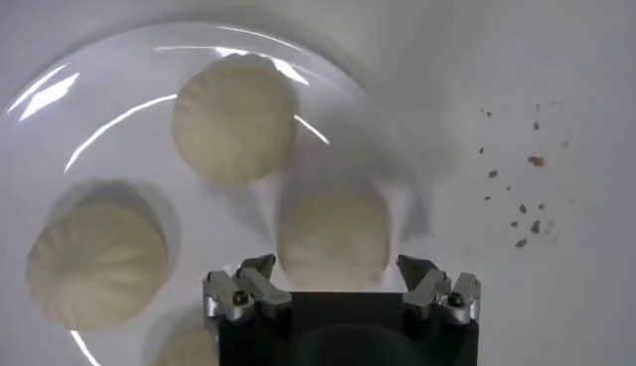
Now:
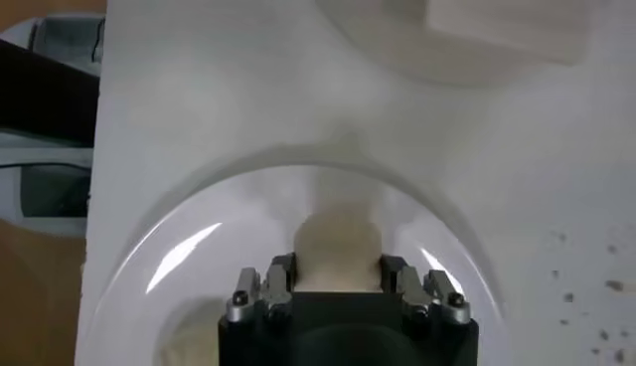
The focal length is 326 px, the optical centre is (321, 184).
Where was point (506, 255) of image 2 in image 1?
[431, 132]
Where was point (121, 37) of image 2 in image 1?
out of view
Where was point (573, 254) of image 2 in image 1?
[499, 129]
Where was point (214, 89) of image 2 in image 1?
out of view
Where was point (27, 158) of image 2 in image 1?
out of view
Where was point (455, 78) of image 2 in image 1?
out of view
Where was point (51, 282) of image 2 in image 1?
out of view
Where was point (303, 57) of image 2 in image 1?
out of view
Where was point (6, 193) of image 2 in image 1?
out of view
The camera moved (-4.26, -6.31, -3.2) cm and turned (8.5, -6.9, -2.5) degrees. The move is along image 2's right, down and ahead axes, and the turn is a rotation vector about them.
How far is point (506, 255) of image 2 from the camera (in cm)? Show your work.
Same point in image 1: (431, 132)
Lens distortion: small
Corrected for the turn = (431, 132) rotated by (-8.5, 6.9, 2.5) degrees = (476, 185)
Disparity in y = 185 - 255 = -70 px
Pixels from centre = 185 - 184 = 1 px
Depth = (focal length * move down - pixels from centre * move ahead) / disparity = (326 * (-6.31) - 1 * (-3.2)) / (-70) = (-2057.06 - (-3.2)) / (-70) = -2053.86 / (-70) = 29.3 cm
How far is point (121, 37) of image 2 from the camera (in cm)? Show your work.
Same point in image 1: out of view, so can't triangulate
Depth: about 30.5 cm
